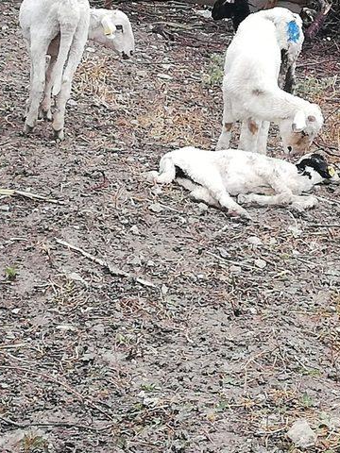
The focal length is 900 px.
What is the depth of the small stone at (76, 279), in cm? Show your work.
Endpoints: (65, 274), (87, 283)
Actual size ≈ 15.0 cm
Size in pixels = √((87 − 65)² + (283 − 274)²) = 24 px
Depth = focal length × actual size / size in pixels = 900 × 15.0 / 24 = 562.5 cm
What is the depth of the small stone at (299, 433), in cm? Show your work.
Endpoints: (293, 422), (313, 445)
Actual size ≈ 15.0 cm
Size in pixels = √((313 − 293)² + (445 − 422)²) = 30 px
Depth = focal length × actual size / size in pixels = 900 × 15.0 / 30 = 450.0 cm
